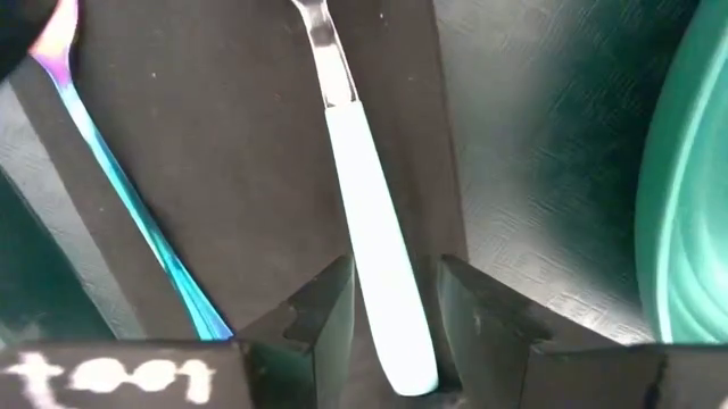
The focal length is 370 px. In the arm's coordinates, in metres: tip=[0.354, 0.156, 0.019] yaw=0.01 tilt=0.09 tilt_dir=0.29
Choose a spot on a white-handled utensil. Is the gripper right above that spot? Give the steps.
White-handled utensil: pixel (370, 228)
Where the gripper would land: (394, 254)
Gap right in the image ≈ -0.008 m
Gap up in the image ≈ 0.009 m
Image right, in the arm's axes = (cos(yaw), sin(yaw)) = (cos(0.01), sin(0.01)) = (1.000, 0.010)
Image up, in the arm's axes = (-sin(yaw), cos(yaw)) = (-0.010, 1.000)
Move = gap right · image right + gap up · image up = -0.008 · (1.000, 0.010) + 0.009 · (-0.010, 1.000) = (-0.008, 0.009) m
Goal = tip + move = (0.354, 0.156) + (-0.008, 0.009) = (0.346, 0.165) m
Length of the move = √((-0.008)² + 0.009²) = 0.012 m
Lined up (within 0.02 m)? 0.012 < 0.02, so yes
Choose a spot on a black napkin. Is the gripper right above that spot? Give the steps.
Black napkin: pixel (229, 170)
Where the gripper would land: (394, 254)
Gap right in the image ≈ -0.052 m
Gap up in the image ≈ 0.028 m
Image right, in the arm's axes = (cos(yaw), sin(yaw)) = (cos(0.01), sin(0.01)) = (1.000, 0.010)
Image up, in the arm's axes = (-sin(yaw), cos(yaw)) = (-0.010, 1.000)
Move = gap right · image right + gap up · image up = -0.052 · (1.000, 0.010) + 0.028 · (-0.010, 1.000) = (-0.052, 0.027) m
Goal = tip + move = (0.354, 0.156) + (-0.052, 0.027) = (0.302, 0.183) m
Length of the move = √((-0.052)² + 0.027²) = 0.059 m
Lined up (within 0.02 m)? 0.059 ≥ 0.02, so no
